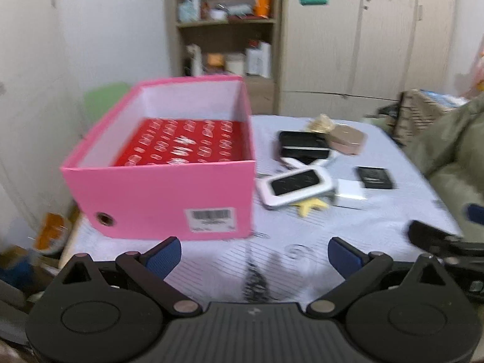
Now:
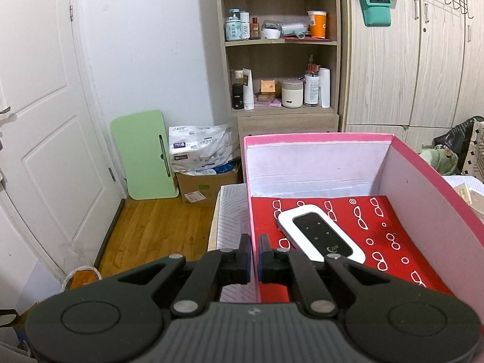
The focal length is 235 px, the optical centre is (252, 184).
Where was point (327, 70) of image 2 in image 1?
[268, 45]
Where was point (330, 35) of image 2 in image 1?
[273, 14]
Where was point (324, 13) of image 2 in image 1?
out of view
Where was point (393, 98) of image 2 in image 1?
[329, 69]
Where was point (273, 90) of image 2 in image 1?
[220, 63]
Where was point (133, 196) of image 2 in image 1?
hidden
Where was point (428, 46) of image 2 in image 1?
[370, 23]
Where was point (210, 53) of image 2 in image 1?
[170, 33]
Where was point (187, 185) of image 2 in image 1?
hidden
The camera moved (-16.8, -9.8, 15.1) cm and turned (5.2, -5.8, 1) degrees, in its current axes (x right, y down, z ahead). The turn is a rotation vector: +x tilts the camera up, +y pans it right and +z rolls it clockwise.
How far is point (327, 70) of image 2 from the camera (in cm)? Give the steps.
Match in image 1: (268, 45)
Lens distortion: too large to triangulate
Estimated depth ≈ 92.9 cm
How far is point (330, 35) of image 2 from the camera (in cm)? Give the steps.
Match in image 1: (273, 14)
Lens distortion: too large to triangulate
Estimated depth ≈ 84.1 cm
